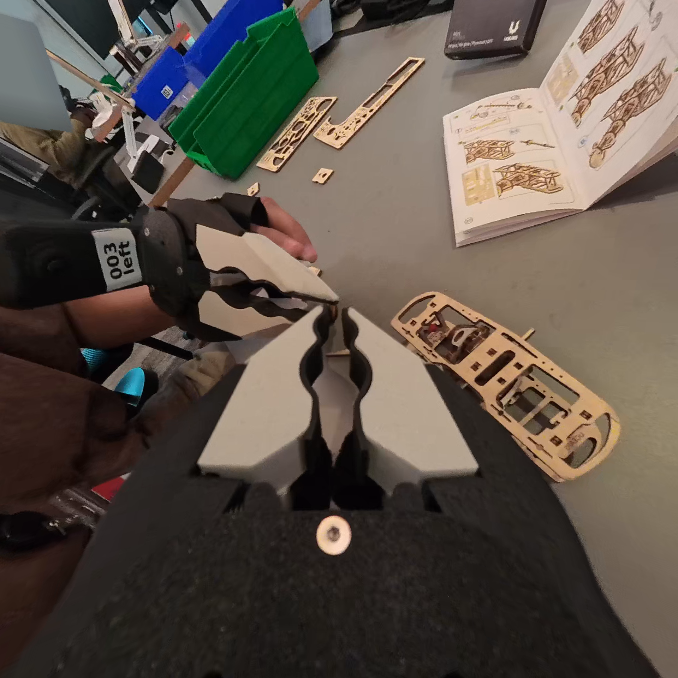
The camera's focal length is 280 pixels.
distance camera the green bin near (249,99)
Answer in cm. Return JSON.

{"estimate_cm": 51.6}

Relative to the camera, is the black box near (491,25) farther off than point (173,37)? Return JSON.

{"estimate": false}

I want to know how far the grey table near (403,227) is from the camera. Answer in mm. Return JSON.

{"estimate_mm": 300}

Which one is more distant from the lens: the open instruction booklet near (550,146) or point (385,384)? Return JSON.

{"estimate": "open instruction booklet near (550,146)"}

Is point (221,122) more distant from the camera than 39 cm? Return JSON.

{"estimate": true}

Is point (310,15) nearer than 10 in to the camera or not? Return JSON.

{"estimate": false}

